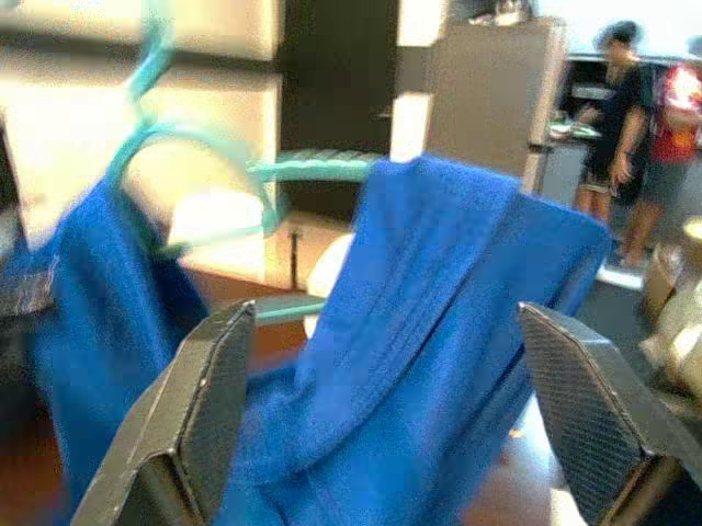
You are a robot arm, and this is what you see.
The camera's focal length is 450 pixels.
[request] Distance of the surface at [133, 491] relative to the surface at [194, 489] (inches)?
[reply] 0.4in
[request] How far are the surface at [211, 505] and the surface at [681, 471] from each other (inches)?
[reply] 3.0in
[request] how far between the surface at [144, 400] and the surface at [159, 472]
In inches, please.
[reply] 0.5in
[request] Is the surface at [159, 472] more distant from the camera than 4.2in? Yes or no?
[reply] No
